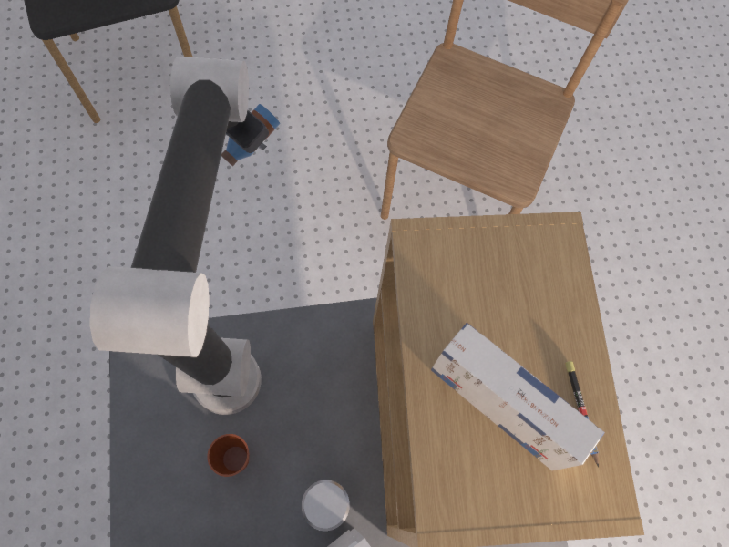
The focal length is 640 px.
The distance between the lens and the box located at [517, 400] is 62.0 cm.
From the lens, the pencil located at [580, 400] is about 70.8 cm away.
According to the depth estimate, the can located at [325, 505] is 98.4 cm from the camera.
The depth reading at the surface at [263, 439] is 112.1 cm.
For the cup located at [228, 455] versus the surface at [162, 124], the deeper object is the surface at [162, 124].
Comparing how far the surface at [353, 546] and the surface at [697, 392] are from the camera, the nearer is the surface at [353, 546].
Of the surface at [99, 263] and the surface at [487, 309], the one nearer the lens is the surface at [487, 309].
